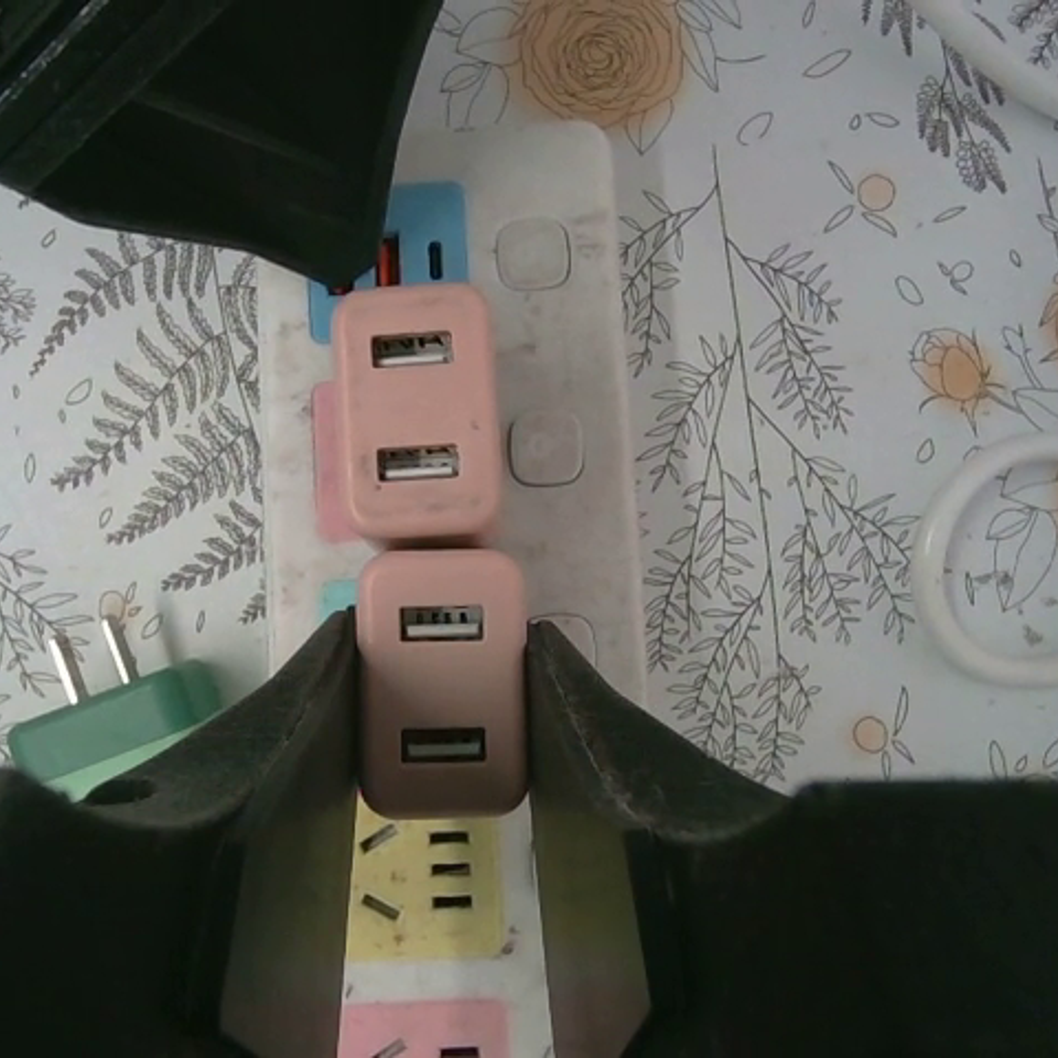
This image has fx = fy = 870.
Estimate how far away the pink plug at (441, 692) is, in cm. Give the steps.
Real span ≈ 4.0 cm
Endpoints: (441, 549), (441, 816)
Span in the image = 816 - 549 = 267 px
Depth = focal length * real span / span in the image = 870 * 4.0 / 267 = 13.0 cm
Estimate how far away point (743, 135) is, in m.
0.21
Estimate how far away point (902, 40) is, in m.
0.22
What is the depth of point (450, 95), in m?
0.22
